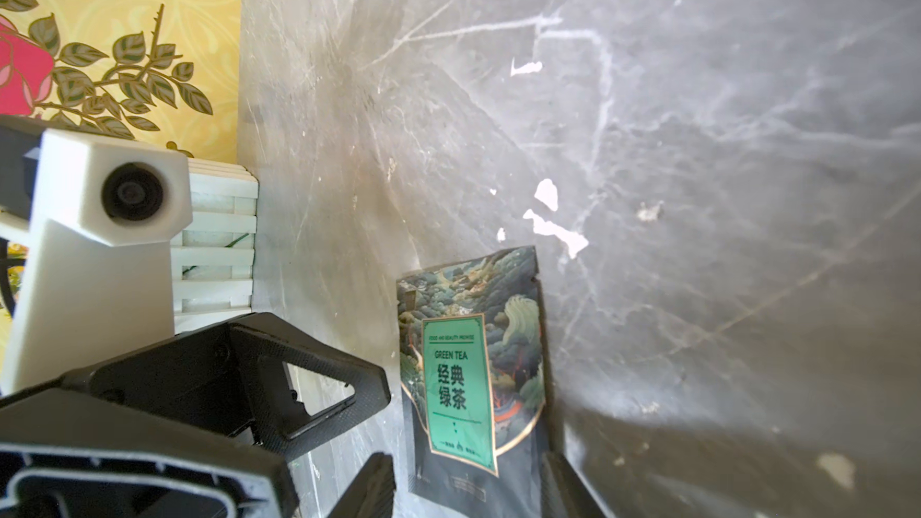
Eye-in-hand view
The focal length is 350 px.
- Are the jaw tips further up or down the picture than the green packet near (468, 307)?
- In the picture, the jaw tips appear further down.
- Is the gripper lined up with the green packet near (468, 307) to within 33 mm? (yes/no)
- yes
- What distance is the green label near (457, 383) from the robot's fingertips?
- Looks like 4.6 cm.
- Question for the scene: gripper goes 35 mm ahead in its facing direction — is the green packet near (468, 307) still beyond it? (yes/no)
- yes
